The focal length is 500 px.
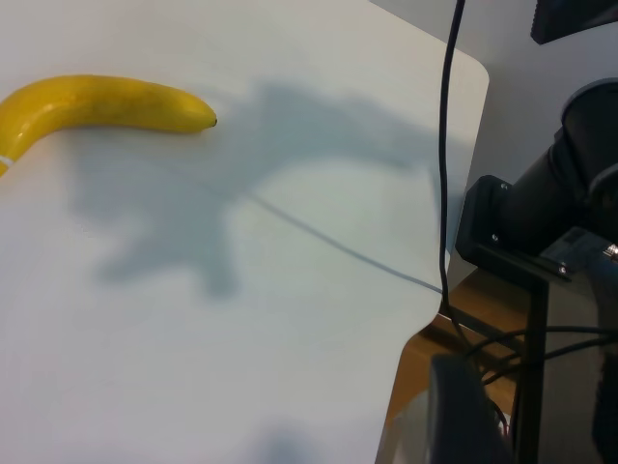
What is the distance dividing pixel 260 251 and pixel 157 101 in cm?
13.8

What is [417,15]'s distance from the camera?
58.5cm

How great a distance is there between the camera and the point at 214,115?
0.409 meters

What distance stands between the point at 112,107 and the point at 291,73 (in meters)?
0.183

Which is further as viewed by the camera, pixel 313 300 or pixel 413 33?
pixel 413 33

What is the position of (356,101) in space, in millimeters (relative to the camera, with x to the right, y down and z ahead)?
(42, -121, 507)

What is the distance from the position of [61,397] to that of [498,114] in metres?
0.571

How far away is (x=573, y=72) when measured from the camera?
1.885 ft

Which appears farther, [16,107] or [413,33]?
[413,33]

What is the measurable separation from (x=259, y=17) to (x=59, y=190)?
0.884 ft

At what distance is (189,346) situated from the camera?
1.118 feet

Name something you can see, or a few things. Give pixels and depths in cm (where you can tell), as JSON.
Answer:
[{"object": "banana", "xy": [98, 104], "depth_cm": 36.9}, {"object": "thin cable", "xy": [443, 232]}]

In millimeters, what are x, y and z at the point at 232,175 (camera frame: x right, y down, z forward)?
(-68, -38, 415)

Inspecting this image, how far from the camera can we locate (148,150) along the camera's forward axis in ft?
1.298

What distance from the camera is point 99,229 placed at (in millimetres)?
354

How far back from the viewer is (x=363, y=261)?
426mm

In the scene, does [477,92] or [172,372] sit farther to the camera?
[477,92]

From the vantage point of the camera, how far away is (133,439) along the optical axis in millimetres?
304
